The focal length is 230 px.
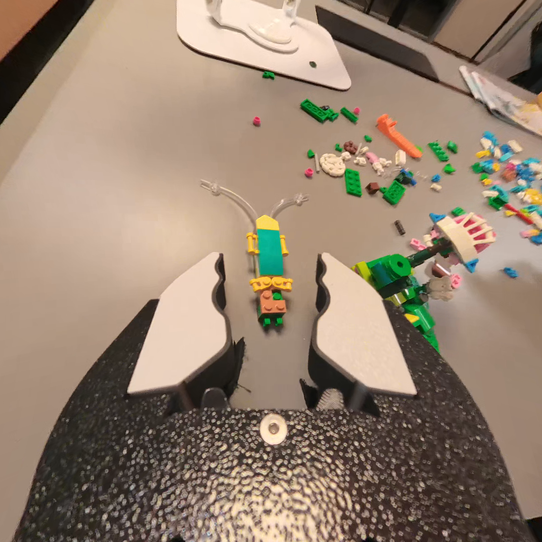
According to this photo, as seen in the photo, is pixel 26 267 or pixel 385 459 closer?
pixel 385 459

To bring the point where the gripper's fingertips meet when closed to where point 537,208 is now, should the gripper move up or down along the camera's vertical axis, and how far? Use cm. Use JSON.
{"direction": "up", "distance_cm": 7.9}

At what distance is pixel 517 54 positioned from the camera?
1858 mm

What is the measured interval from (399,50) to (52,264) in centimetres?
64.1

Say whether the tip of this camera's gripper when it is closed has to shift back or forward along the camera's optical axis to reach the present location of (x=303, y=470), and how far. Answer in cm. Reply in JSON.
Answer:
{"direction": "back", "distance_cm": 10.0}

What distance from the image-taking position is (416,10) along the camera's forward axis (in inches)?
111.17

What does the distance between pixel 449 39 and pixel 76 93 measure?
4.774 meters

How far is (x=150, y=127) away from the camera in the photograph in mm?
190

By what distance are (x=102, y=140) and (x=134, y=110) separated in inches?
1.73

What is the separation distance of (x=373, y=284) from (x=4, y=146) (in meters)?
0.268

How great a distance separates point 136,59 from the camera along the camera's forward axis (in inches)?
8.56

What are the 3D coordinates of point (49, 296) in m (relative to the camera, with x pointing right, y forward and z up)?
(-0.120, 0.123, -0.014)

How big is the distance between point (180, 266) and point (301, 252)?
92 millimetres

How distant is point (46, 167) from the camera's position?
0.151 metres

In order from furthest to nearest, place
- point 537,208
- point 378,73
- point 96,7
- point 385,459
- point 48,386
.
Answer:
point 378,73 → point 537,208 → point 96,7 → point 48,386 → point 385,459

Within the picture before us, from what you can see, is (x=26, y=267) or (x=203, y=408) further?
(x=26, y=267)

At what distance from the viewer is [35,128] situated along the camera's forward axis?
0.524ft

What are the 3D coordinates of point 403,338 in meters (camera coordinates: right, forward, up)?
(0.044, 0.076, -0.022)

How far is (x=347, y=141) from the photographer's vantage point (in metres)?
0.264

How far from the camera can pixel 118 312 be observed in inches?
5.11

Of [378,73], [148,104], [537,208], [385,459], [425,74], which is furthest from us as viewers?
[425,74]

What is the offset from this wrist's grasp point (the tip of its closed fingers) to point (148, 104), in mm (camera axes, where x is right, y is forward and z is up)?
(-108, 56, 137)

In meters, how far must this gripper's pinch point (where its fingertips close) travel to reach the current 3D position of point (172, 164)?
0.115

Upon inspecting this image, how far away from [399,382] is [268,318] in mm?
93

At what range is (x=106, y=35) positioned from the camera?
8.61 inches

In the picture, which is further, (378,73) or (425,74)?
(425,74)

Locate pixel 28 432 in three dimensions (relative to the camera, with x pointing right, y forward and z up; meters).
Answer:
(-0.108, 0.101, -0.072)
